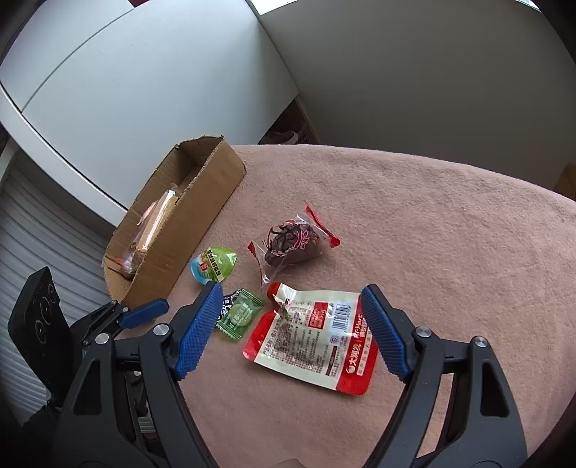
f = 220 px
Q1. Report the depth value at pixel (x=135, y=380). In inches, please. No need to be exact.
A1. 4 in

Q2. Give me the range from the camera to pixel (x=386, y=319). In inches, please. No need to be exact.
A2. 3 in

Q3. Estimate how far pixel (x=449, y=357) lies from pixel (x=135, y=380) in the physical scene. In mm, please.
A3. 190 mm

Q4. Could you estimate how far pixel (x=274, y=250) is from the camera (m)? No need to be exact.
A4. 0.18 m

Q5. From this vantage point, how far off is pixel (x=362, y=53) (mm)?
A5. 417 mm

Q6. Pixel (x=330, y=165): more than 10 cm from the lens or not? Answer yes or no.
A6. yes

